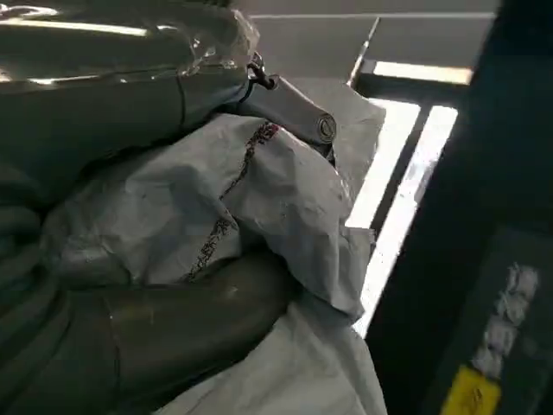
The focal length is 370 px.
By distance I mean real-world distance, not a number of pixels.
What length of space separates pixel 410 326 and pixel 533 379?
0.071m

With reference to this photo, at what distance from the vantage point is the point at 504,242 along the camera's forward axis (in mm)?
209

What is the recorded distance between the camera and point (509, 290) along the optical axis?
20.0 centimetres

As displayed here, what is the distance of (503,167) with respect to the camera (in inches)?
8.72

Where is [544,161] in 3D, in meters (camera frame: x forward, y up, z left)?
(0.206, 0.027, -0.158)

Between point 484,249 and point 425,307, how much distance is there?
0.051 metres

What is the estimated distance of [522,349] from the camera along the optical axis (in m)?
0.189

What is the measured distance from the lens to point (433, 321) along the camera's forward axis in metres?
0.225

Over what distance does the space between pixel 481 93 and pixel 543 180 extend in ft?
0.255

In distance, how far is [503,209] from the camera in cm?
21.4

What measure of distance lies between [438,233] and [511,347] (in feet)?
0.257

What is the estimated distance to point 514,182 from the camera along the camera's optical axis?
0.214 metres

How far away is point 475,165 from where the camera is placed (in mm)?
234

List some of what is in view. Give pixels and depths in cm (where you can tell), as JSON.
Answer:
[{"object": "parcel", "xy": [212, 199]}, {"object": "black column", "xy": [549, 215], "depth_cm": 19.7}]

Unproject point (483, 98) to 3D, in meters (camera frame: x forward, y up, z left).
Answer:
(0.245, 0.075, -0.142)
